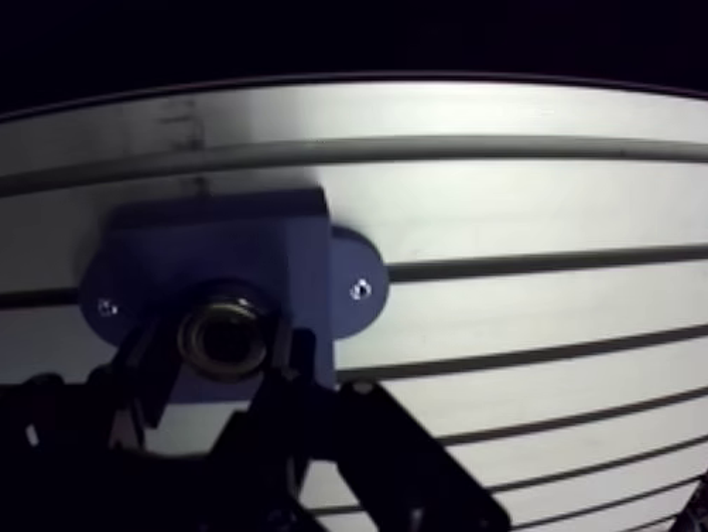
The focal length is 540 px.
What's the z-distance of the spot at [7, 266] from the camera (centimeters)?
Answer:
18.6 cm
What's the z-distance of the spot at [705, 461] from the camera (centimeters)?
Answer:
32.5 cm
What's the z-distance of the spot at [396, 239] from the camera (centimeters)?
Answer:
20.3 cm
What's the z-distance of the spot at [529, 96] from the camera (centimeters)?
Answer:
18.3 cm
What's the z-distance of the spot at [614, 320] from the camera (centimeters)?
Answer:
23.9 cm
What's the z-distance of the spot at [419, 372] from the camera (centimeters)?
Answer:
24.0 cm
